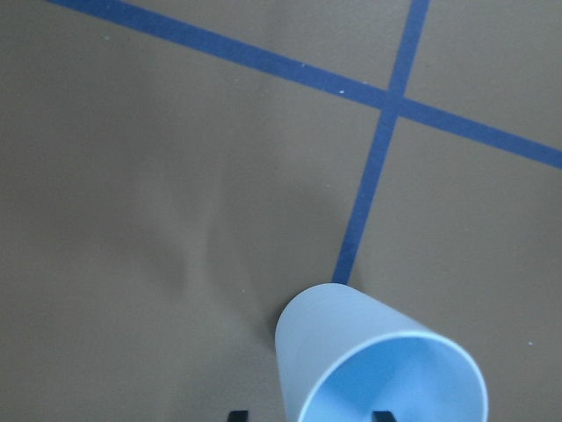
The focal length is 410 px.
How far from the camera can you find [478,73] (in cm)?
22.1

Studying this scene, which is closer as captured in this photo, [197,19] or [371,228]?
[197,19]

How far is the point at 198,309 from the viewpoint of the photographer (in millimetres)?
211

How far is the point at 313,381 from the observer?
0.149 meters

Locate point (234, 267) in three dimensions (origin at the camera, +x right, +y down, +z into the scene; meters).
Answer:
(-0.024, 0.028, 0.211)

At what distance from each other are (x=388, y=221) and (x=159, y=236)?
0.122m

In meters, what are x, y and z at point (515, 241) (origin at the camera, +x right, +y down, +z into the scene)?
(0.140, 0.017, 0.244)

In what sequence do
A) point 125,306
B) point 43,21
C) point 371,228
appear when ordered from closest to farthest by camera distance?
point 43,21
point 125,306
point 371,228

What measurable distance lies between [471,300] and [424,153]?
9.5cm

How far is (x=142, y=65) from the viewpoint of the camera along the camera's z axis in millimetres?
187

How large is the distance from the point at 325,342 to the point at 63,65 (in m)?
0.164

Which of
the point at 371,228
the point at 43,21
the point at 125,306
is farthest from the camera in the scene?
the point at 371,228

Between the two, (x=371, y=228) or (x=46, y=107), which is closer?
(x=46, y=107)

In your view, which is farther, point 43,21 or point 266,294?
point 266,294

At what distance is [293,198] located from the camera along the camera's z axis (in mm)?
211

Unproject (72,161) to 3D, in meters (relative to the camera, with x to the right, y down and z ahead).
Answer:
(-0.096, -0.024, 0.187)

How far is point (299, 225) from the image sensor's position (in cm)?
21.4

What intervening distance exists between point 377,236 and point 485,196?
0.069m

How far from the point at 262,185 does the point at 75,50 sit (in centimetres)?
10.4

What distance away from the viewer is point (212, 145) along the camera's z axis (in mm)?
199

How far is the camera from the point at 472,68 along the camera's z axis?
0.220m

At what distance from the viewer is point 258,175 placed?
206 millimetres
